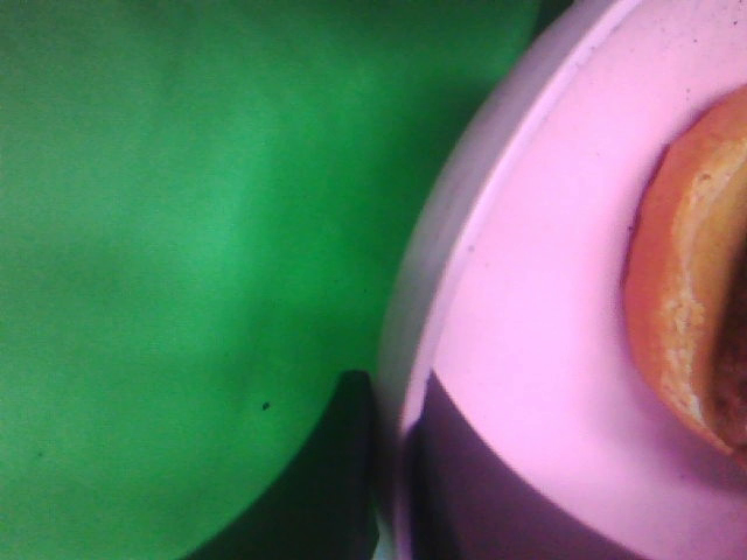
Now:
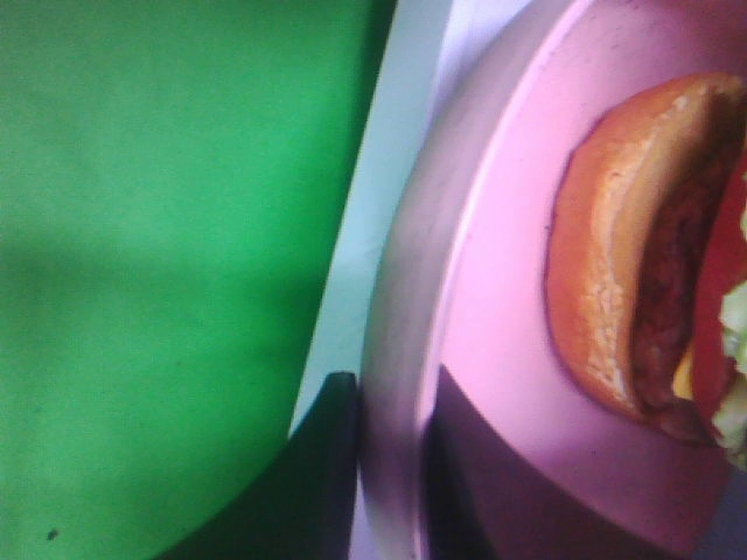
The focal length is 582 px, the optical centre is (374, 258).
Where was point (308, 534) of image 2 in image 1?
on the gripper
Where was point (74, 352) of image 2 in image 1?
[309, 257]
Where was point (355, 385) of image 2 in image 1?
on the gripper
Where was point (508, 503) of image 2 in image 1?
on the gripper
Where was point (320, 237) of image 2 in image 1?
hidden
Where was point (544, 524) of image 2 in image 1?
on the gripper
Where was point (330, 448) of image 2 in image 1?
on the gripper
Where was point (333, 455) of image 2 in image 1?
on the gripper
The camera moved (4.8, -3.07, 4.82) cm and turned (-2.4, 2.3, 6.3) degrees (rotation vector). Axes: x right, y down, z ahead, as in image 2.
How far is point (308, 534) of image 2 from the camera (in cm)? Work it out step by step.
Match in image 1: it moves with the camera, so can't triangulate
Depth ≈ 6.3 cm
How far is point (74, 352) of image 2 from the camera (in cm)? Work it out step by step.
Match in image 1: (309, 257)
Lens distortion: small
Corrected for the turn = (309, 257) rotated by (2.4, -2.3, -6.3) degrees = (284, 241)
Parallax in x = 284 - 74 = 210 px
Pixels from centre = 284 - 374 = -90 px
Depth = (focal length · move right - pixels from centre · move ahead) / parallax = (582 · 4.8 - (-90) · 4.82) / 210 = (2793.6 - (-433.8)) / 210 = 3227.4 / 210 = 15.4 cm
